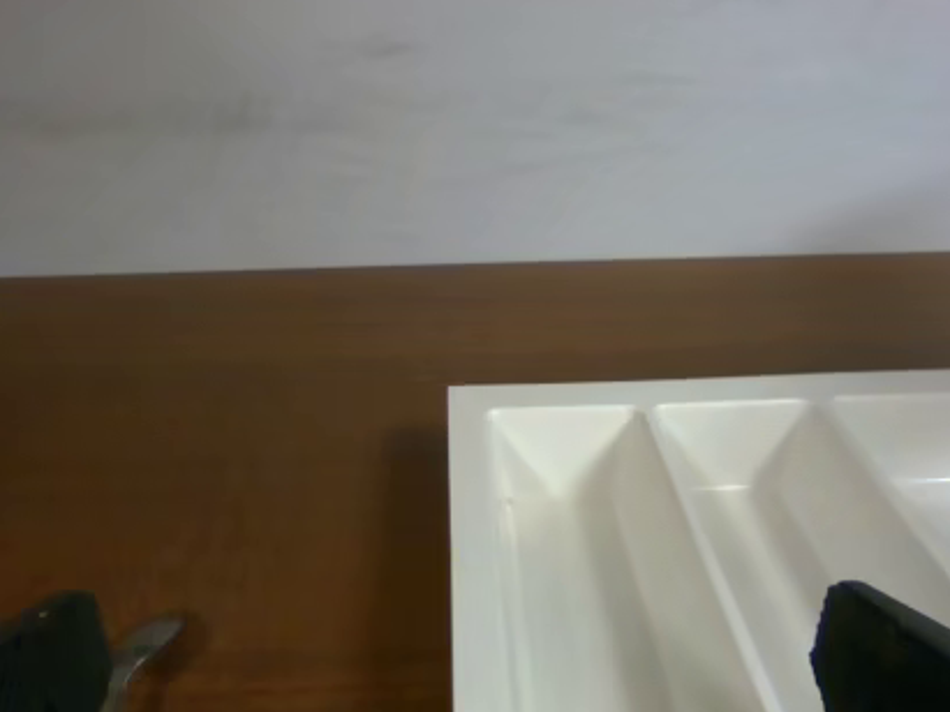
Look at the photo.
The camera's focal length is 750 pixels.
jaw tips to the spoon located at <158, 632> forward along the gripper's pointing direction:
0.147 metres
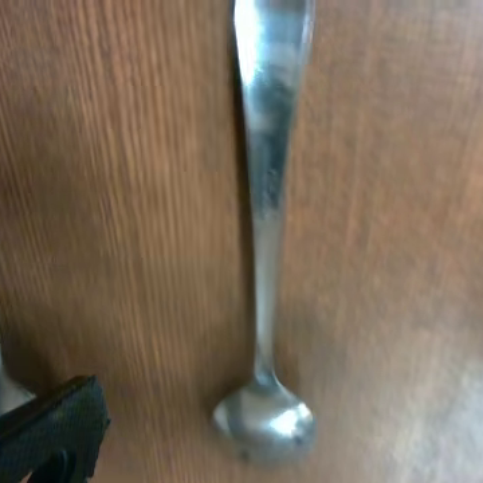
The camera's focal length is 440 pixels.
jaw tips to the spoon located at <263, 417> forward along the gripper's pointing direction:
0.062 metres
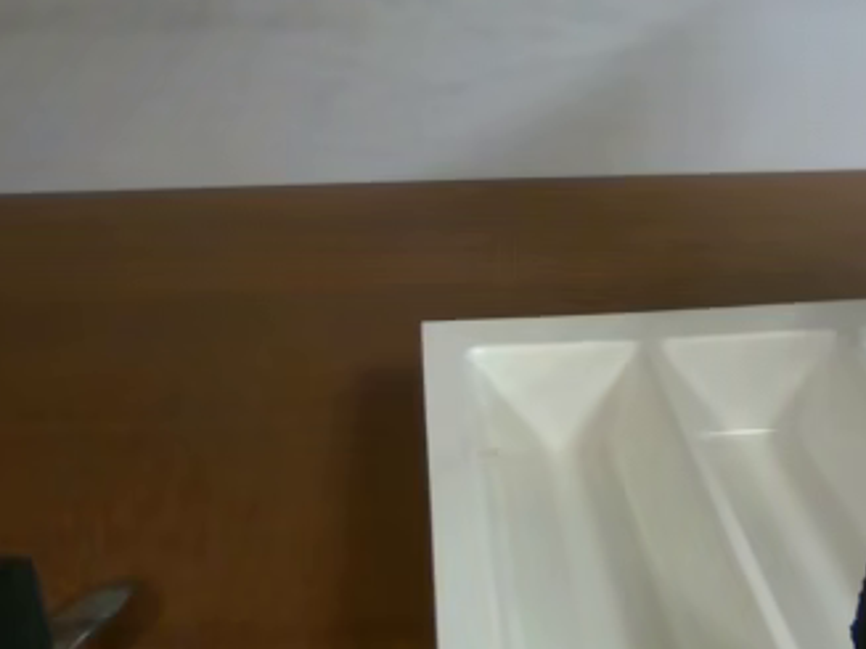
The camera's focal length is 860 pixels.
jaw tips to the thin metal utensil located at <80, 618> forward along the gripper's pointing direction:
0.141 metres
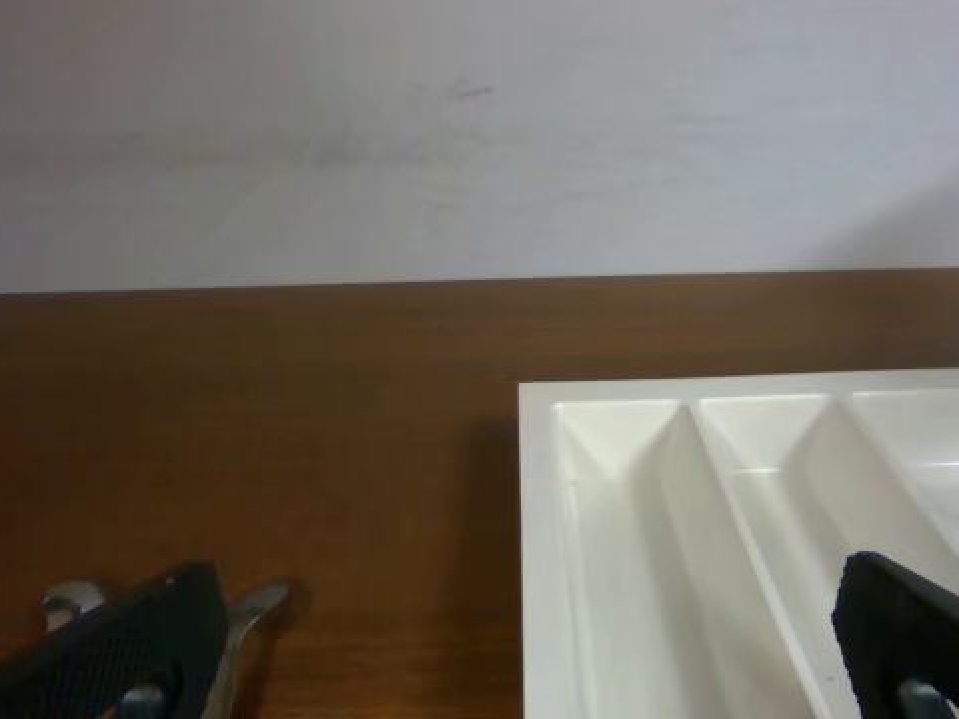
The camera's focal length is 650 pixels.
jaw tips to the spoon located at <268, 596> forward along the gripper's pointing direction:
0.147 metres
